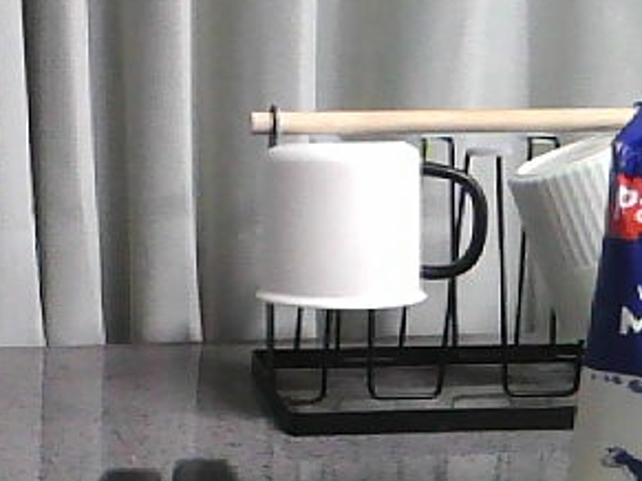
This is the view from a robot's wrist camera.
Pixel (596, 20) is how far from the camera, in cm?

80.0 centimetres

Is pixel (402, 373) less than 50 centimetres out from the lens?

nope

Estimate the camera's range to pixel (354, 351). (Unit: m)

0.732 metres

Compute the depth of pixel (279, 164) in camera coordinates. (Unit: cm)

58.8 centimetres

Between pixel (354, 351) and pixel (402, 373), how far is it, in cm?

3.7 centimetres

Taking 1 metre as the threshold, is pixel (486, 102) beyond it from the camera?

nope

